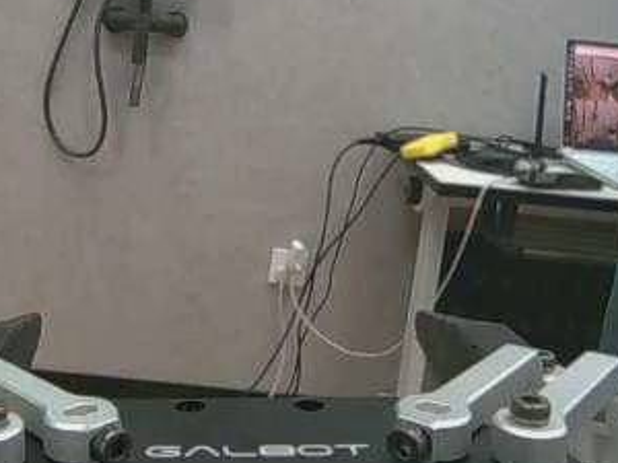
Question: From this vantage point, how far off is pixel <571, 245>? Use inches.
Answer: About 57.7 in from the camera.

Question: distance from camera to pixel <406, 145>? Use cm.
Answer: About 153.4 cm.

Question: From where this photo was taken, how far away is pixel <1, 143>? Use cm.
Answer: Maybe 164.5 cm.

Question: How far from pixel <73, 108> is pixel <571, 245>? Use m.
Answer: About 1.099 m apart.

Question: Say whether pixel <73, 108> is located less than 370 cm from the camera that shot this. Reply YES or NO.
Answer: YES

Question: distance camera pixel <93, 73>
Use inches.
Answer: It's roughly 64.4 in from the lens.

